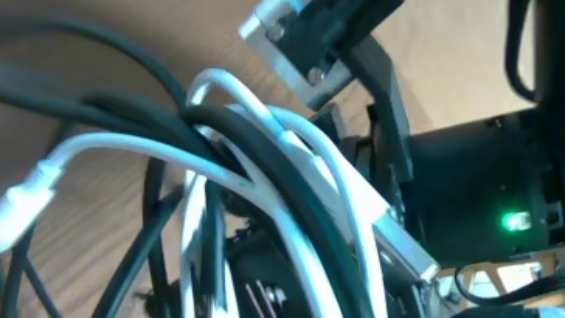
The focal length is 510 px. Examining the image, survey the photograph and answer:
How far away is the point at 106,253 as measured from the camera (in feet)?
1.090

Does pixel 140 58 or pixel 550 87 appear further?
pixel 140 58

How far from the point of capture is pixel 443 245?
17.1 centimetres

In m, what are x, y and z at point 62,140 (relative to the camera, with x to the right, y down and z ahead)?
(-0.140, -0.012, 0.346)

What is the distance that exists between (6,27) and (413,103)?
0.652 m

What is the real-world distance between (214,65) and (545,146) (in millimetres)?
376

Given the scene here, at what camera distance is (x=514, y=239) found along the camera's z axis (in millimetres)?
163

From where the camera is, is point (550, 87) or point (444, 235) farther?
point (444, 235)

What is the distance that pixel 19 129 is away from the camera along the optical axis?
327 mm

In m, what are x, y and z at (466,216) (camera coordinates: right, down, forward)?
(0.063, 0.020, 0.167)

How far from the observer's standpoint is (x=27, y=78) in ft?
1.135

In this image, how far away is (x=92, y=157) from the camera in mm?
356

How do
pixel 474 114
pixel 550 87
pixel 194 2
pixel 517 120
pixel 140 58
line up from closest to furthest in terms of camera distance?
pixel 550 87 → pixel 517 120 → pixel 140 58 → pixel 194 2 → pixel 474 114

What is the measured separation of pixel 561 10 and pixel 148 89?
350 mm

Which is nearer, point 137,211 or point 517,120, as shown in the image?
point 517,120

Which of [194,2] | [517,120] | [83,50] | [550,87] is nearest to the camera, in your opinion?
[550,87]

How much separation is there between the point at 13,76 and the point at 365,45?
25.9cm

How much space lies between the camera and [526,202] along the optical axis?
159 mm

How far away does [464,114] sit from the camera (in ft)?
2.851

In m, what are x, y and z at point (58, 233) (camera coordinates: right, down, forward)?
(-0.131, 0.045, 0.316)

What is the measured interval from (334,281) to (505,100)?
2.784 feet

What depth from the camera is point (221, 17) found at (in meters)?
0.536
